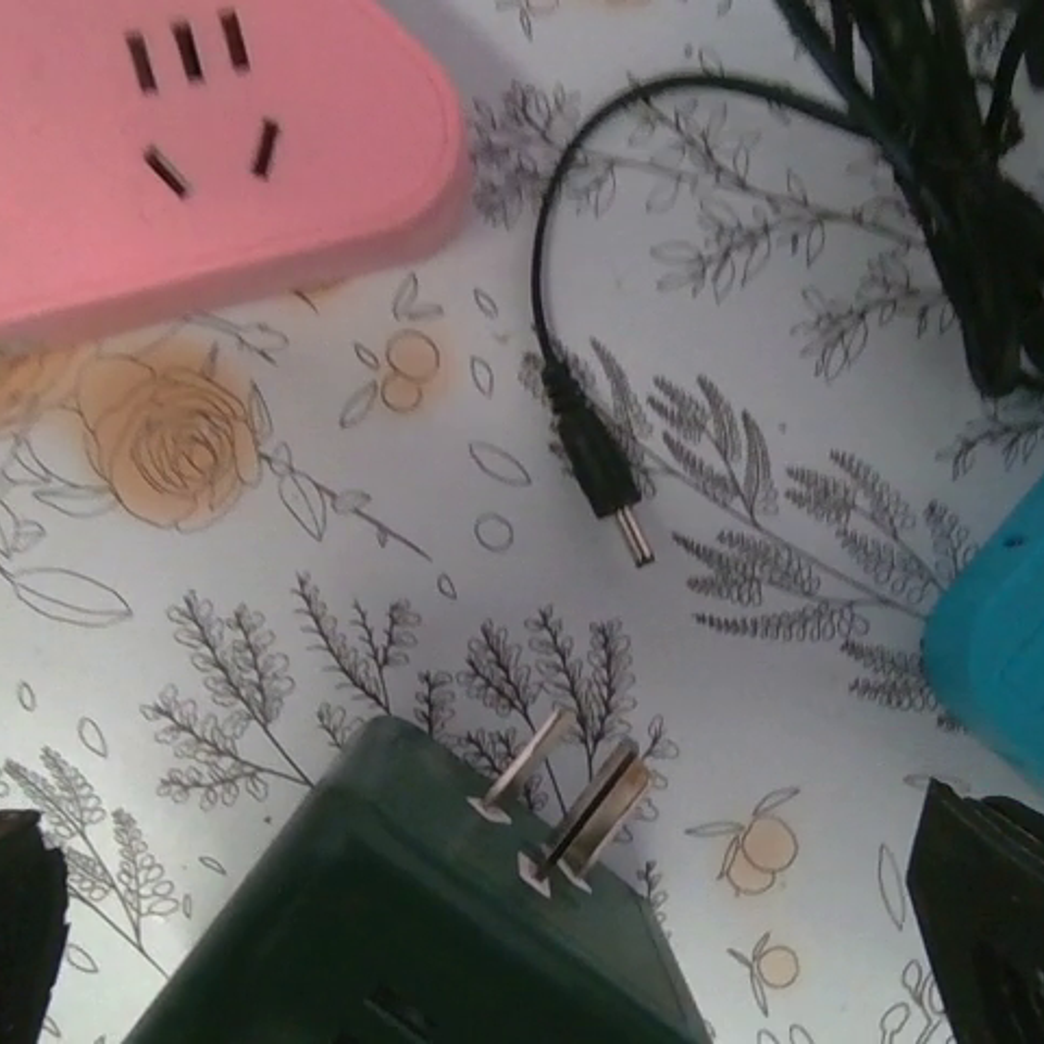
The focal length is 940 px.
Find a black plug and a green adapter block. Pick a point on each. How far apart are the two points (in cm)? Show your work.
Black plug: pixel (590, 444), depth ≈ 15.2 cm
Green adapter block: pixel (386, 940), depth ≈ 9.6 cm
Offset in the image plane ≈ 6.3 cm
Depth offset = 15.2 - 9.6 = 5.6 cm
Straight-line distance = √(offset in the image plane² + depth offset²) = √(6.3² + 5.6²) = 8.4 cm
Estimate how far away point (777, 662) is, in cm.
15.5
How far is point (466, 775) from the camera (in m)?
0.144
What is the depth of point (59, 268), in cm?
12.8
